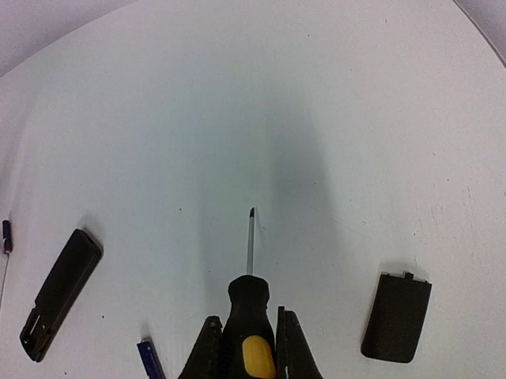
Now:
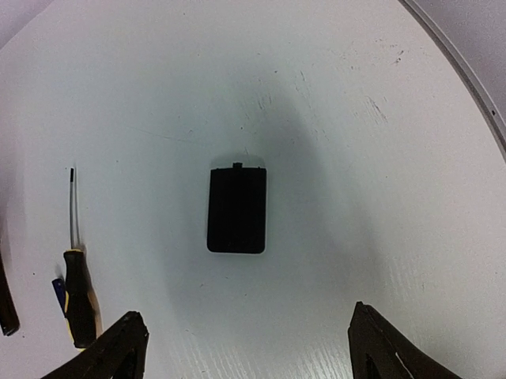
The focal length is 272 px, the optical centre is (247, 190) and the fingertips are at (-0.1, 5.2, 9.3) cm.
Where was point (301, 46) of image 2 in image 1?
[469, 157]
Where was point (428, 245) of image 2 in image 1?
out of view
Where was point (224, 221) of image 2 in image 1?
[384, 329]
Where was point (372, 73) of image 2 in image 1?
out of view
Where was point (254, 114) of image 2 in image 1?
[426, 222]
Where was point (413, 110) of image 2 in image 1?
out of view
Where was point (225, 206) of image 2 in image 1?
[389, 314]
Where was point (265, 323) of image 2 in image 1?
out of view
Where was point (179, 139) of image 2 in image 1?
[350, 226]
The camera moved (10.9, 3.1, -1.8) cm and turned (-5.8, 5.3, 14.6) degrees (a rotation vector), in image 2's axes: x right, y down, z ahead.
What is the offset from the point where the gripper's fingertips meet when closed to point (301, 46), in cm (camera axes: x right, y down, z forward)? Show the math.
In image 1: (469, 157)
Lens distortion: too large to triangulate
Depth ~ 20.1 cm
Right of the camera ~ 4.5 cm
Down from the camera ~ -11.9 cm
Offset = (right, down, depth) - fingertips = (4.5, -11.9, 20.1) - (-0.1, 5.2, 9.3) = (4.6, -17.1, 10.8) cm
Between the fingers? no
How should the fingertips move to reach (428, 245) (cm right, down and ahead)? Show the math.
In image 1: out of view, so can't triangulate
Depth ~ 15.2 cm
Right of the camera ~ 12.2 cm
Down from the camera ~ 3.7 cm
Offset = (right, down, depth) - fingertips = (12.2, 3.7, 15.2) - (-0.1, 5.2, 9.3) = (12.3, -1.5, 5.9) cm
Between the fingers? no
